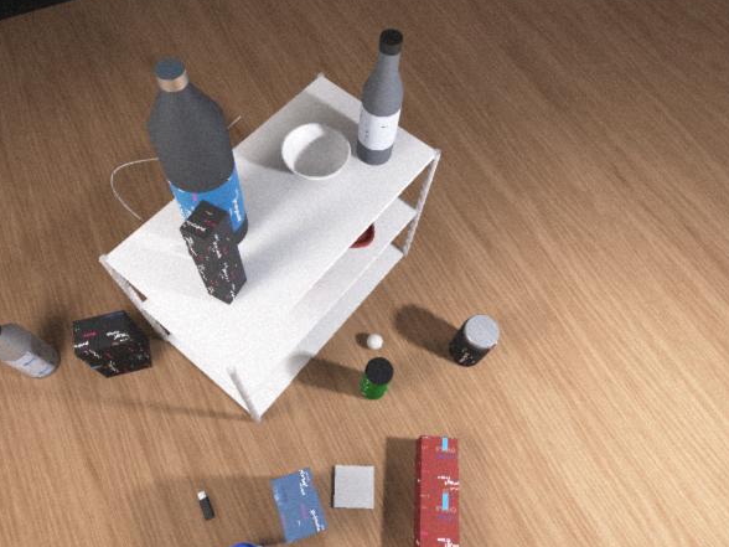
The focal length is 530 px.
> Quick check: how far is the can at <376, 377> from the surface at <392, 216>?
12.5 inches
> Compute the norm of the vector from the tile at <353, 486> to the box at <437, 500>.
6.3 inches
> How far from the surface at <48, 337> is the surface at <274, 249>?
24.3 inches
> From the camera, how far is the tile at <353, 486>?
39.7 inches
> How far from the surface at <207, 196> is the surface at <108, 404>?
23.8 inches
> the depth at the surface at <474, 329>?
40.6 inches
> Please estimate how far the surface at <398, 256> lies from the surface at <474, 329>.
11.1 inches
